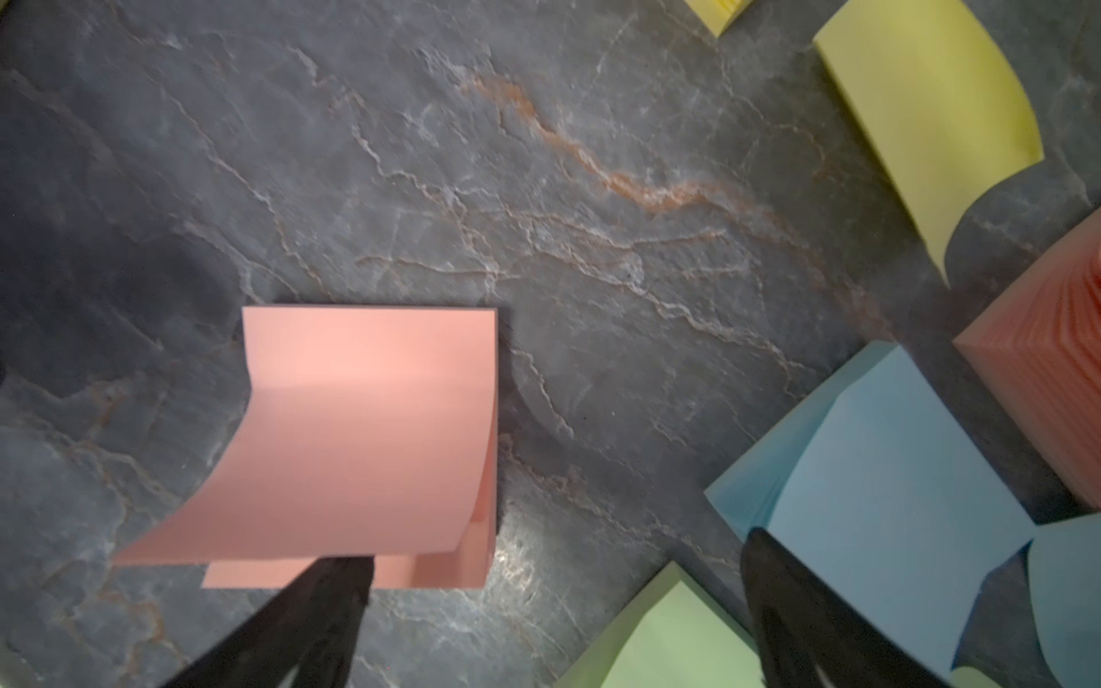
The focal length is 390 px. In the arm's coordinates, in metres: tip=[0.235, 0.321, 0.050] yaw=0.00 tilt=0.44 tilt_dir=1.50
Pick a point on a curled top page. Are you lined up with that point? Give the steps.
Curled top page: pixel (930, 87)
Spot straight below the gripper: (552, 489)
Gap right in the image: about 0.120 m
Gap up in the image: about 0.125 m
Image right, in the arm's axes = (cos(yaw), sin(yaw)) = (cos(0.00), sin(0.00)) = (1.000, 0.000)
Image up, in the arm's axes = (-sin(yaw), cos(yaw)) = (0.000, 1.000)
Move = gap right * image right + gap up * image up = 0.120 * (1.000, 0.000) + 0.125 * (0.000, 1.000) = (0.120, 0.125) m
New position = tip + move = (0.235, 0.321) + (0.120, 0.125) = (0.355, 0.446) m
Length of the move = sqrt(0.120^2 + 0.125^2) = 0.173 m
Lined up (within 0.02 m)? 0.173 >= 0.02, so no
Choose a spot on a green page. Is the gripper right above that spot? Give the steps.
Green page: pixel (671, 641)
Spot straight below the gripper: (552, 489)
Gap right in the image: about 0.038 m
Gap up in the image: about -0.043 m
Image right, in the arm's axes = (cos(yaw), sin(yaw)) = (cos(0.00), sin(0.00)) = (1.000, 0.000)
Image up, in the arm's axes = (-sin(yaw), cos(yaw)) = (0.000, 1.000)
Move = gap right * image right + gap up * image up = 0.038 * (1.000, 0.000) + (-0.043) * (0.000, 1.000) = (0.038, -0.043) m
New position = tip + move = (0.235, 0.321) + (0.038, -0.043) = (0.273, 0.278) m
Length of the move = sqrt(0.038^2 + (-0.043)^2) = 0.057 m
Lined up (within 0.02 m)? 0.057 >= 0.02, so no
